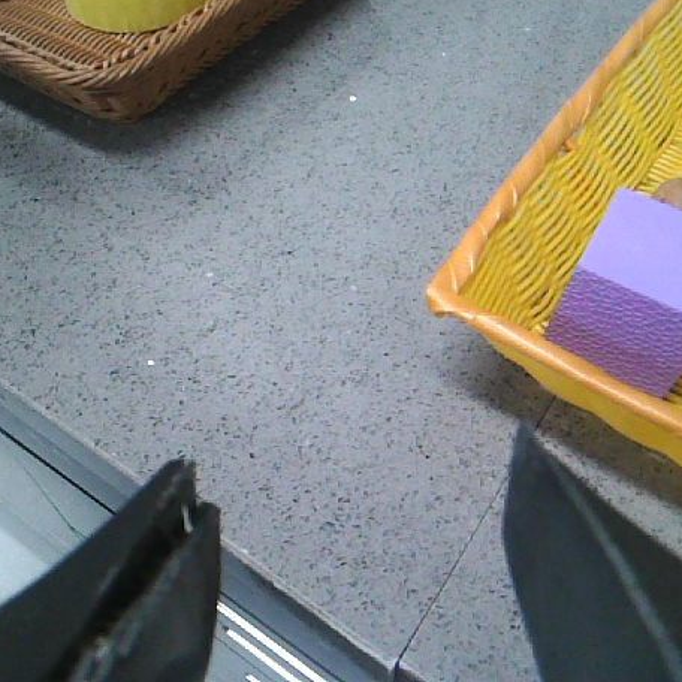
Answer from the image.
(1) Fingers closer to the purple sponge block or the woven yellow basket located at (661, 112)? Reply in plain English.
Solution: It's the purple sponge block.
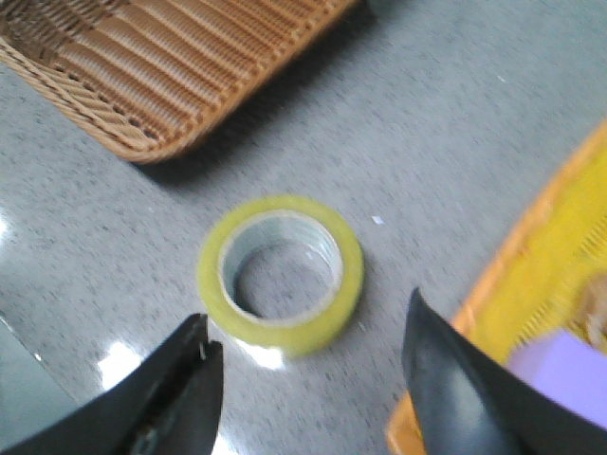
(2) Fingers closer to the purple block or the woven yellow basket located at (146, 73)? Reply in plain English.
Solution: It's the purple block.
